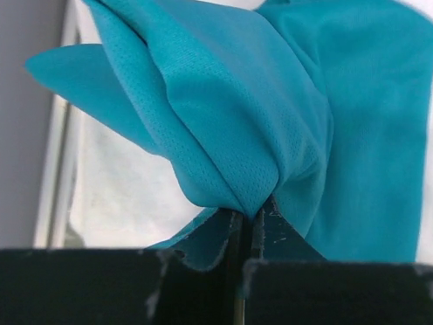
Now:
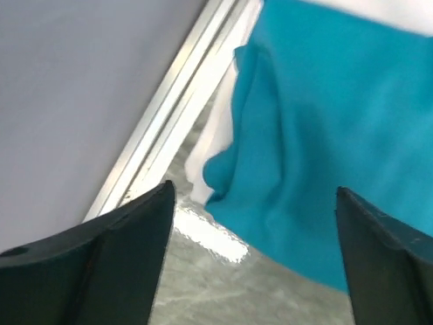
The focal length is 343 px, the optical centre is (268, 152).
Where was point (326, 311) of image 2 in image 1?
hidden
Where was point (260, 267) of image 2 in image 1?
hidden
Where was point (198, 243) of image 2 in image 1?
hidden
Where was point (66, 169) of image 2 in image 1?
out of view
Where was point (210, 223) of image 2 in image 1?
hidden
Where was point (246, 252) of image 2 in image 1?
hidden
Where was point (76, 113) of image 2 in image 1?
out of view
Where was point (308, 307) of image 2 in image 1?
hidden
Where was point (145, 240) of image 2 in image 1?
on the gripper
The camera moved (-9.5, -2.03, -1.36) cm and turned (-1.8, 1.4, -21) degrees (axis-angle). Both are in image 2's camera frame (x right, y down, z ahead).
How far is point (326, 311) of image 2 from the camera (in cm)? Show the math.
In image 1: hidden, so can't triangulate
Depth ≈ 28.0 cm
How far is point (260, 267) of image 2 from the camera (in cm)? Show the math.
In image 1: hidden, so can't triangulate
Depth ≈ 27.9 cm
